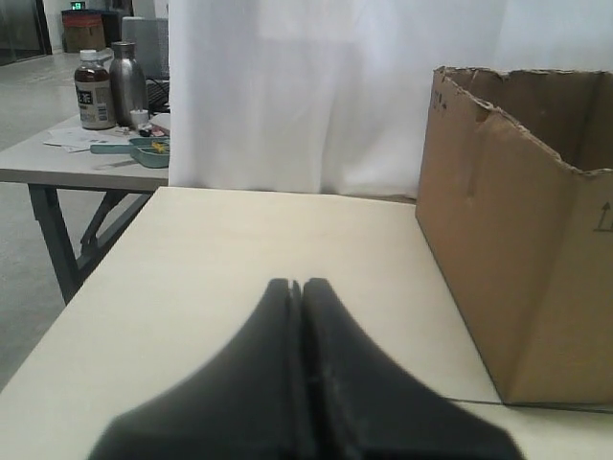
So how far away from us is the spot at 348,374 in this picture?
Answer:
~74mm.
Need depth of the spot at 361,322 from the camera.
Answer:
~458mm.
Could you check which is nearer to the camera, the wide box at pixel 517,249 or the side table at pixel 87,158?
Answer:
The wide box.
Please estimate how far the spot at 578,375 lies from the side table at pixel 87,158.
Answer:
~799mm.
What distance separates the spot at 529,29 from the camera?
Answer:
~616mm.
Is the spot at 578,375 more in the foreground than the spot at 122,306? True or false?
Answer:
True.
